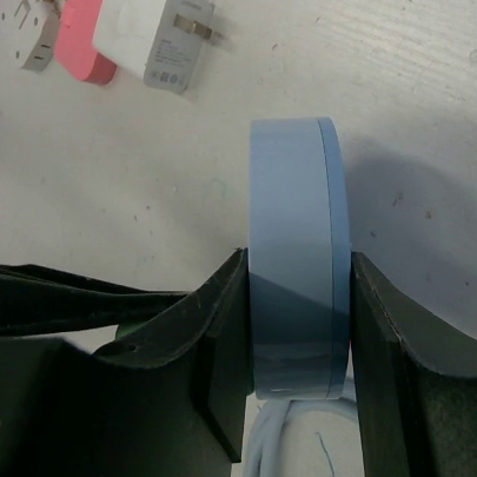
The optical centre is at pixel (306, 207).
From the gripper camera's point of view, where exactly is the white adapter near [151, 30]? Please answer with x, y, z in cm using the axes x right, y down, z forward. -8.1, -9.3, 24.1
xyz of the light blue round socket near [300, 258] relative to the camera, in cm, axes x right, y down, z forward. -0.1, 1.3, 12.3
